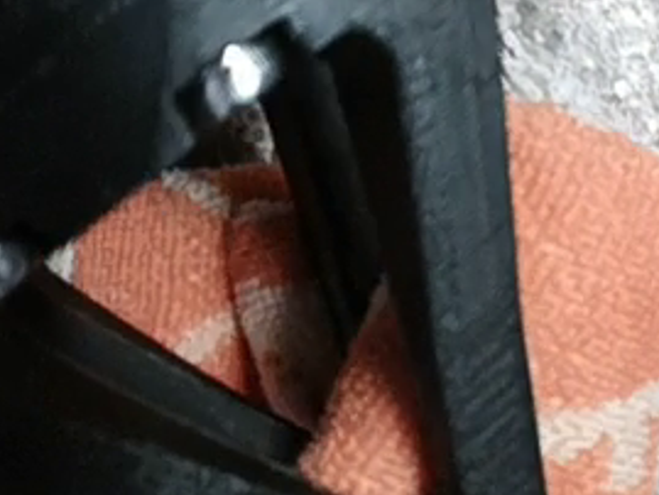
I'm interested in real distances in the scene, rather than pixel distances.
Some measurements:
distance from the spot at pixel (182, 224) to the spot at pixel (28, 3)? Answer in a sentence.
Taking depth into account, the spot at pixel (182, 224) and the spot at pixel (28, 3) are 6.4 centimetres apart.
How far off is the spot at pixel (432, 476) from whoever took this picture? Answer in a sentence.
The estimated depth of the spot at pixel (432, 476) from the camera is 8.0 centimetres.
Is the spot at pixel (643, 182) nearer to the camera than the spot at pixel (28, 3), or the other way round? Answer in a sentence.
Looking at the spot at pixel (28, 3) and the spot at pixel (643, 182), the camera sits closer to the spot at pixel (28, 3).
